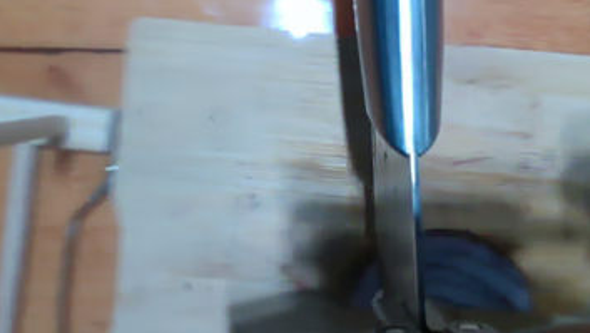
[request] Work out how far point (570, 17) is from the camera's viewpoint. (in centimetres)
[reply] 33.6
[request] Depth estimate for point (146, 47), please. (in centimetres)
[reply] 32.6
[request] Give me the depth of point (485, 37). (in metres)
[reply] 0.338
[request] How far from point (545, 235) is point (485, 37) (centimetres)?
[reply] 9.0
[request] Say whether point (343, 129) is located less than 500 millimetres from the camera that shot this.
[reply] Yep.
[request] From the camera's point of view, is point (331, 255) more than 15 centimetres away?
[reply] Yep.
